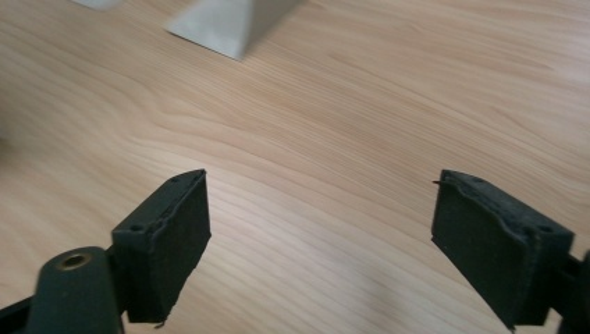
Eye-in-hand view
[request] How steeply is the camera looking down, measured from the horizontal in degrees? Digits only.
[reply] 59
